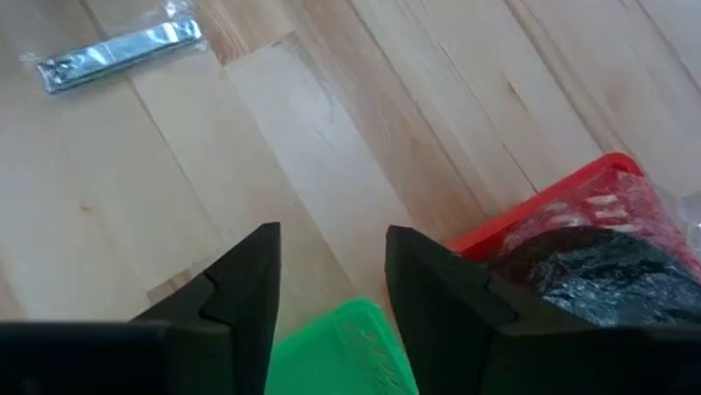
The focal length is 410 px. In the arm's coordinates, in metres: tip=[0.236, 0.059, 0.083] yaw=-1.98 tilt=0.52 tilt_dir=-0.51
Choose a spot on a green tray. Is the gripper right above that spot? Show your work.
Green tray: pixel (340, 357)
Where the gripper would land: (305, 235)
Error right in the image ≈ 0.016 m
Error up in the image ≈ -0.057 m
Image right, in the arm's axes = (cos(yaw), sin(yaw)) = (cos(-1.98), sin(-1.98)) = (-0.398, -0.917)
Image up, in the arm's axes = (-sin(yaw), cos(yaw)) = (0.917, -0.398)
Move = error right * image right + error up * image up = 0.016 * (-0.398, -0.917) + (-0.057) * (0.917, -0.398) = (-0.059, 0.008) m
Target = tip + move = (0.236, 0.059) + (-0.059, 0.008) = (0.177, 0.067) m
Distance to move = sqrt((-0.059)^2 + 0.008^2) = 0.060 m
Lined up (within 0.02 m)? 0.060 >= 0.02, so no
